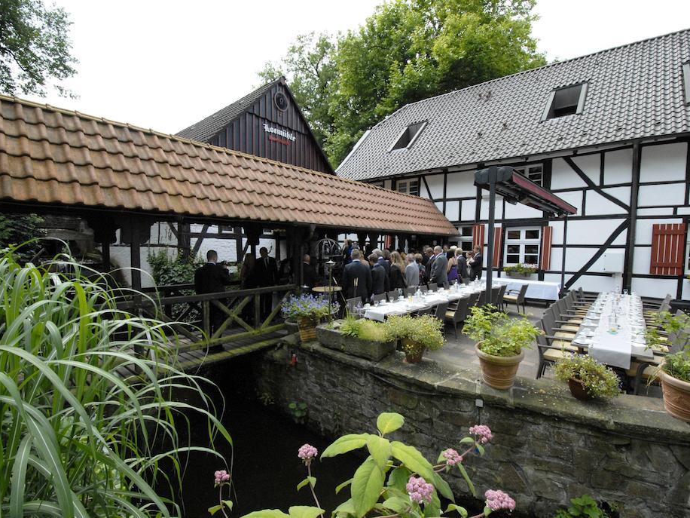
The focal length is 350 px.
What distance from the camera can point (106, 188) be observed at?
13.5 feet

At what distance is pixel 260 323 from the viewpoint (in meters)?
6.60

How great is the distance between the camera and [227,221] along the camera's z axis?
5242 millimetres

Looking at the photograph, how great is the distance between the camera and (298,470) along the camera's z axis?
14.8 feet

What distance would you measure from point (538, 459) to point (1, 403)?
4.16 meters

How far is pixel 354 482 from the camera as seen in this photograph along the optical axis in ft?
3.95

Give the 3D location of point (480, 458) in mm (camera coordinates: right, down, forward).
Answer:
(1463, 2151, 3814)

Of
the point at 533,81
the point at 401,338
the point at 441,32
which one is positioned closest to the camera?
the point at 401,338

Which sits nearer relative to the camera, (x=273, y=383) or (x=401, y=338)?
(x=401, y=338)

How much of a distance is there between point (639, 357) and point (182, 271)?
12137 mm

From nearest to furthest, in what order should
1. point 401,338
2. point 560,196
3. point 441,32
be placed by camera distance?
point 401,338
point 560,196
point 441,32

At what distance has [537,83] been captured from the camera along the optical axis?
43.3ft

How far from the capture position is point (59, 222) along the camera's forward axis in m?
13.8

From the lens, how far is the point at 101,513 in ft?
4.19

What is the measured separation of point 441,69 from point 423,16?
14.1 ft

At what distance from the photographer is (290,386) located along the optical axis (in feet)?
19.1

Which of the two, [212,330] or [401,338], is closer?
[401,338]

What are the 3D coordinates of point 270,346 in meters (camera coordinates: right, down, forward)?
(-1.25, 1.47, 5.96)

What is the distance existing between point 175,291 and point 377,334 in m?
7.21

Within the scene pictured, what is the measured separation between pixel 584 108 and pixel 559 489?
11279 mm

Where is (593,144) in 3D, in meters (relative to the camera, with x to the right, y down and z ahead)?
(6.53, -3.00, 9.24)

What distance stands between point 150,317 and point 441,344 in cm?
399

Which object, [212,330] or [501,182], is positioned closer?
[501,182]
